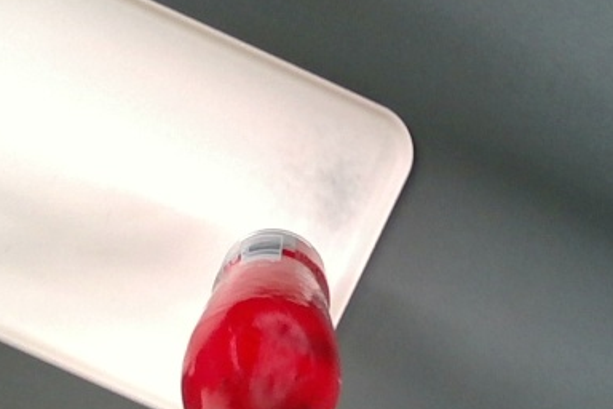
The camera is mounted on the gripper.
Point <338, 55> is 0.000m above the table.
